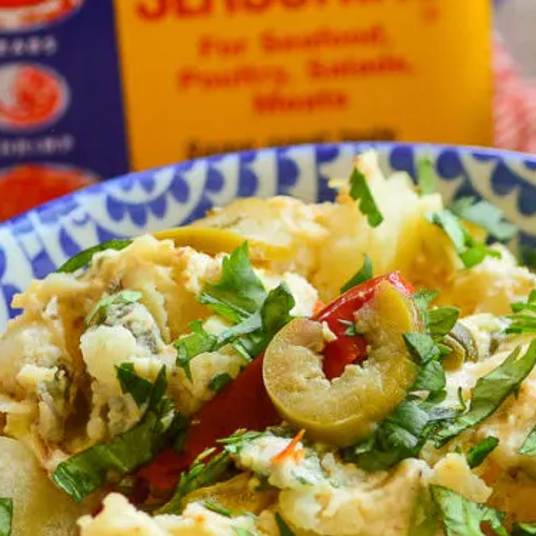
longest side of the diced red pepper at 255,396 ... 0.043 m
